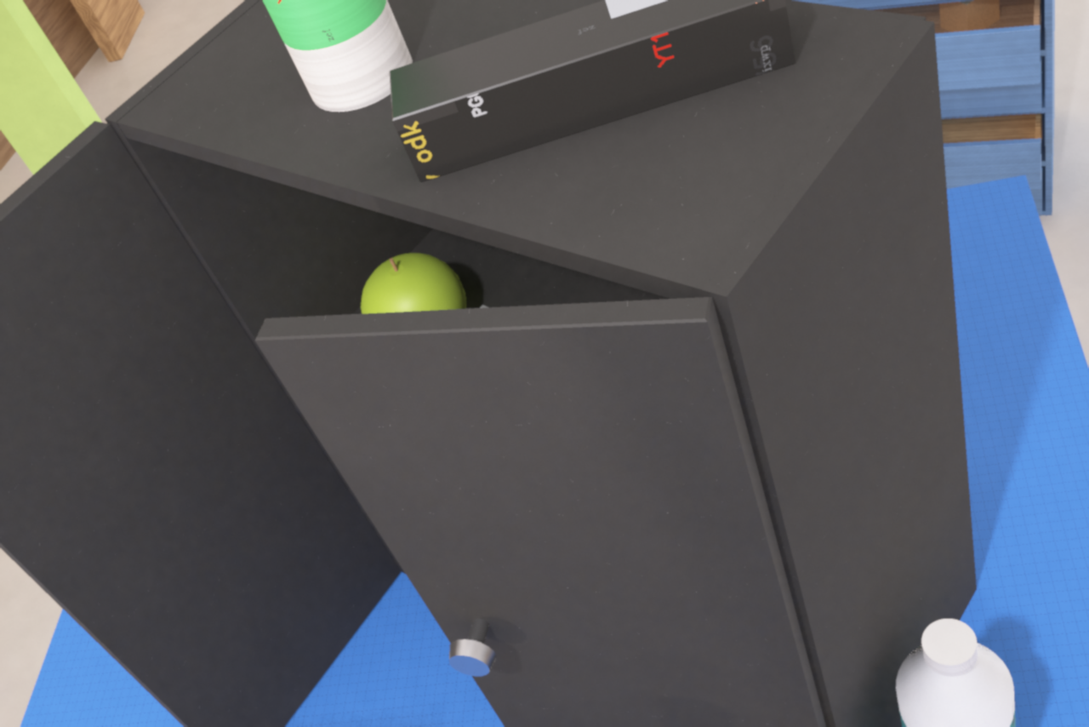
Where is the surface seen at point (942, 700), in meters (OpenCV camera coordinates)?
(0.231, 0.195, 0.733)

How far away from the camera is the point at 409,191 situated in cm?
62.0

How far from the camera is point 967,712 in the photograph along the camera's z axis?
731 millimetres

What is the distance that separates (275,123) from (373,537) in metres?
0.449

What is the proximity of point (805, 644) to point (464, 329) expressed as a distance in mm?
299

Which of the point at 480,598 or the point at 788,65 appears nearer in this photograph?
the point at 788,65

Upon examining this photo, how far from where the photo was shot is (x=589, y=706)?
790 mm

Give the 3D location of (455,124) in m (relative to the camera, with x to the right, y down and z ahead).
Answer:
(-0.042, -0.114, 0.601)

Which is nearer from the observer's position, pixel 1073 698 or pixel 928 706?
pixel 928 706

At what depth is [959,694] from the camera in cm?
72.8

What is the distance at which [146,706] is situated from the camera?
1.078m

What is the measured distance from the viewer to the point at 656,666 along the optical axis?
73.3 centimetres

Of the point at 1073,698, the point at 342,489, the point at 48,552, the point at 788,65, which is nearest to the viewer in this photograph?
the point at 788,65

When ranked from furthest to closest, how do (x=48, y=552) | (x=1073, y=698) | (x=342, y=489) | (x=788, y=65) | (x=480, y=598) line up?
(x=342, y=489) → (x=1073, y=698) → (x=48, y=552) → (x=480, y=598) → (x=788, y=65)

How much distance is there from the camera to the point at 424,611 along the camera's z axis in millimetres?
1063

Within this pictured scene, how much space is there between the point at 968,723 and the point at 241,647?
52.7 centimetres

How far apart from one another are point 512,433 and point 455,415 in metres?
0.028

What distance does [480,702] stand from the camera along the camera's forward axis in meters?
0.988

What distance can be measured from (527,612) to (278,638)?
346mm

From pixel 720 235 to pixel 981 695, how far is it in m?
0.361

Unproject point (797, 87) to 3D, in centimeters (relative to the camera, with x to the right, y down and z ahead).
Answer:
(11.8, -12.9, 58.9)

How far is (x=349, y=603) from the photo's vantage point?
104.9 centimetres
